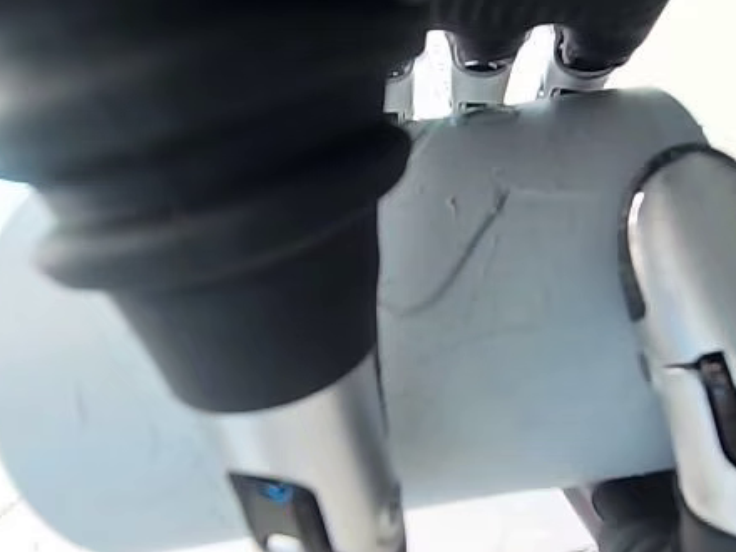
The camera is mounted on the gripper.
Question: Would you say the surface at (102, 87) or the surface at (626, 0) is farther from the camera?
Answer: The surface at (626, 0).

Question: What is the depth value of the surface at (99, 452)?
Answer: 90 millimeters.

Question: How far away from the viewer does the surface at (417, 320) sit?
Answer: 86 millimeters.

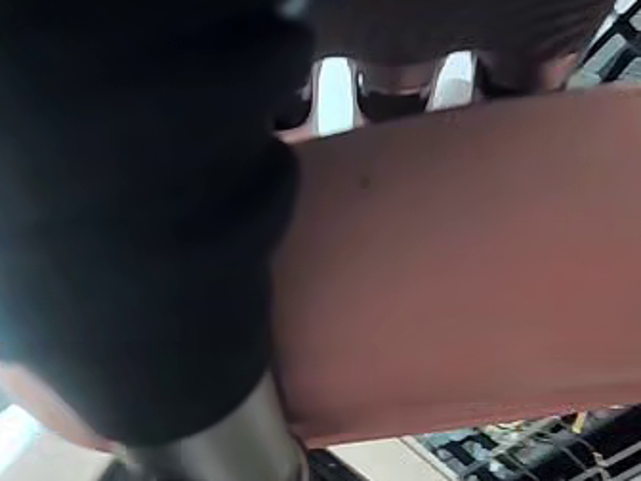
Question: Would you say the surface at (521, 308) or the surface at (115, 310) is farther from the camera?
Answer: The surface at (521, 308).

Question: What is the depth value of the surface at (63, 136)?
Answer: 51 millimeters.

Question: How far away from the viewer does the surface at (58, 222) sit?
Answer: 55 millimeters.

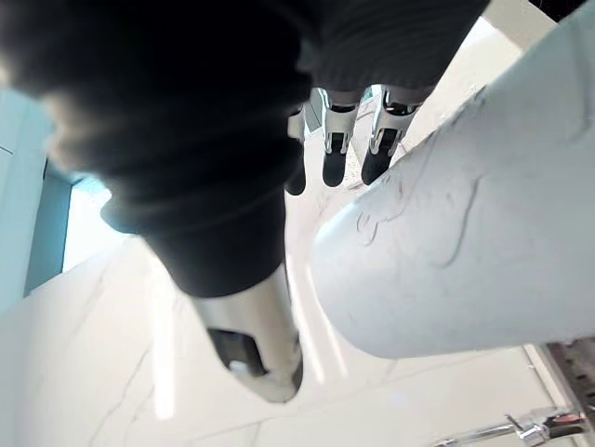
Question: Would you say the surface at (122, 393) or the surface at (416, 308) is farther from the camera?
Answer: The surface at (122, 393).

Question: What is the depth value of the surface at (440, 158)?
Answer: 69 millimeters.

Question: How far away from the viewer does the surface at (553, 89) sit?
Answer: 50 millimeters.

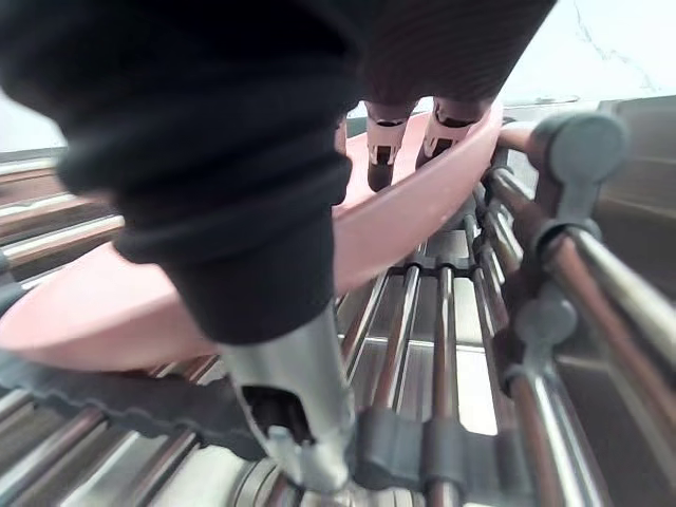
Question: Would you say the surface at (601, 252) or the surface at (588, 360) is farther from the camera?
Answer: The surface at (588, 360).

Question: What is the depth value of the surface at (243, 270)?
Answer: 50 millimeters.

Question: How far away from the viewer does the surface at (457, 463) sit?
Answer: 77 millimeters.

